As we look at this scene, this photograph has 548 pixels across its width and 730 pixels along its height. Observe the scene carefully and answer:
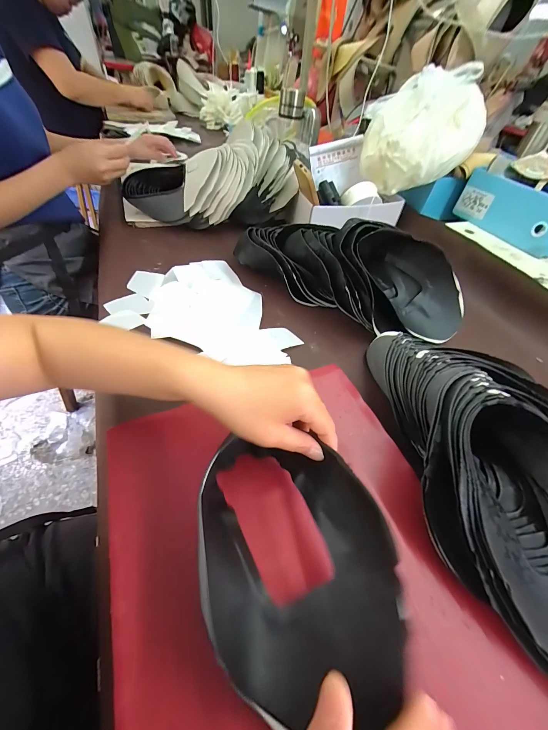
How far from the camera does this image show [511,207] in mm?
598

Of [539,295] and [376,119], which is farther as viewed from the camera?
[376,119]

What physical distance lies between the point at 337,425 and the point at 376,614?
173 millimetres

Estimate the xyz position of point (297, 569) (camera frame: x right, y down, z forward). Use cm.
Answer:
(2.0, 17.8, 24.2)

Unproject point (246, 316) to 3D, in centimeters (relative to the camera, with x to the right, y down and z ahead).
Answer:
(-4.8, -8.5, 48.8)

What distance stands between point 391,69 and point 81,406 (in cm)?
172.0

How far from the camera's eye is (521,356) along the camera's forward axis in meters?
0.48

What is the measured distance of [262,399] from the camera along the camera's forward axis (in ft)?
0.69

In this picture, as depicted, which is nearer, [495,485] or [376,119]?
[495,485]

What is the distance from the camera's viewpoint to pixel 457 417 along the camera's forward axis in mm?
279

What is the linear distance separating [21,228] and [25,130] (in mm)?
180

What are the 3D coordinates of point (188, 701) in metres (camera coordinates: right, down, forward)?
(-0.058, 0.227, 0.188)

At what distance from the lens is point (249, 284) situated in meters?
0.57

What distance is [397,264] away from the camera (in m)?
0.49

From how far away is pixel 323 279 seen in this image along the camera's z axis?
493mm

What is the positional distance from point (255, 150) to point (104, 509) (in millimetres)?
705

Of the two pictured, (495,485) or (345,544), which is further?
(495,485)

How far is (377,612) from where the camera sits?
0.650 feet

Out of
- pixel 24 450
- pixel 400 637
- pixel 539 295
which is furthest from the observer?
pixel 24 450

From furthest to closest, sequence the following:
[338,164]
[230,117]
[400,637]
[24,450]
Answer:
[230,117]
[24,450]
[338,164]
[400,637]

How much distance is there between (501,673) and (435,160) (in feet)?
2.53

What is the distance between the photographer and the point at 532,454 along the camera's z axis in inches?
11.39

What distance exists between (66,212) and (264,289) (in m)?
0.54
